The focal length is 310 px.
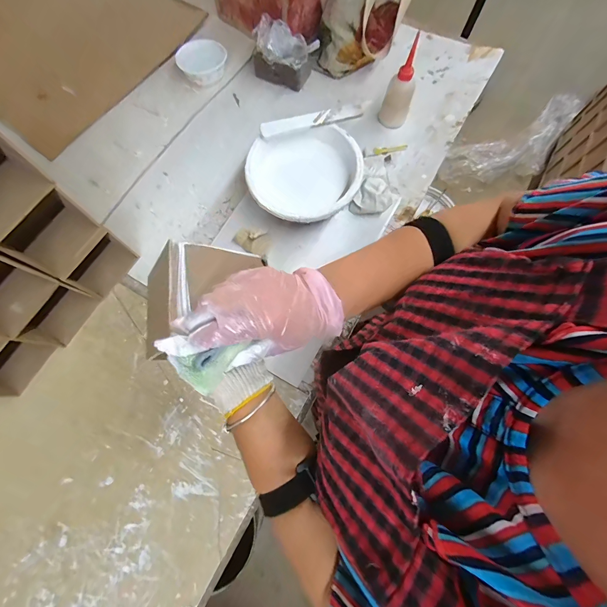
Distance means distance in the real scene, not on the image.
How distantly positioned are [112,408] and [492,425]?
604 mm

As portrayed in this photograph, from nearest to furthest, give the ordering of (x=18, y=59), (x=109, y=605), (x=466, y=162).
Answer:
(x=109, y=605)
(x=18, y=59)
(x=466, y=162)

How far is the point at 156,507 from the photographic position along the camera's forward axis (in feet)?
1.719

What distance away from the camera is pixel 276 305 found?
0.259 meters

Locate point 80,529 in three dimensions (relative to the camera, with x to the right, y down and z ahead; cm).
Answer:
(-37.4, 37.9, 51.9)

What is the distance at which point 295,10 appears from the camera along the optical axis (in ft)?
2.216

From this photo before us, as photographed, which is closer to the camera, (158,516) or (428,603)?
(428,603)

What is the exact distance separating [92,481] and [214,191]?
23.65 inches

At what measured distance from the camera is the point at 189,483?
53.2 cm

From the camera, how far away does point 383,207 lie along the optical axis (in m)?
0.626

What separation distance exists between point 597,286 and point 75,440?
0.728 metres

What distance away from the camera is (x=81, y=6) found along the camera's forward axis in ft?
2.688

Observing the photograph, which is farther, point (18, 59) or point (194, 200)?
point (18, 59)

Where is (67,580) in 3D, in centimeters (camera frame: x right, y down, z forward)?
(-38.2, 44.9, 50.1)

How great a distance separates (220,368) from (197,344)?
29mm

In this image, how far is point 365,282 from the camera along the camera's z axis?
0.304m

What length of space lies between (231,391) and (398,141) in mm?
676

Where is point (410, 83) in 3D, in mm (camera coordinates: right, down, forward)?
(218, -448, 631)

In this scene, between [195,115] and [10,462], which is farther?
[195,115]

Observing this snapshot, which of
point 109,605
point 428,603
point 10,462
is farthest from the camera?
point 10,462

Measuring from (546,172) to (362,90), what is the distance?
1047 millimetres

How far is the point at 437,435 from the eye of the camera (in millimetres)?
168

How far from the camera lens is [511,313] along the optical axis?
188 millimetres
